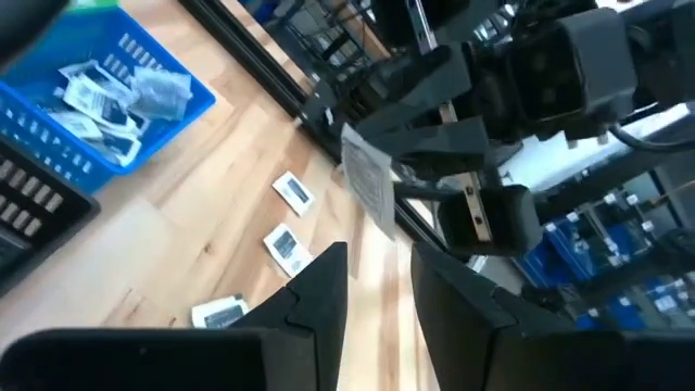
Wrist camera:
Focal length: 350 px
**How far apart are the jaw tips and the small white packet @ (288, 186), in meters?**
0.364 meters.

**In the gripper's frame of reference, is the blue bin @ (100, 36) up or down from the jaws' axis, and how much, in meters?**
0.085 meters up.

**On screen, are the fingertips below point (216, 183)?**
Yes.

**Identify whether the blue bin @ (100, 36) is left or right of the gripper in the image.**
Left.

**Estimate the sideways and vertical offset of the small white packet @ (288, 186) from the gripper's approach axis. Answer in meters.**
0.092 meters left, 0.086 meters down.

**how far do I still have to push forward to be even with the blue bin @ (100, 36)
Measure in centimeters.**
23.9 centimeters.

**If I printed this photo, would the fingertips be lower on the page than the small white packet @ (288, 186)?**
Yes.

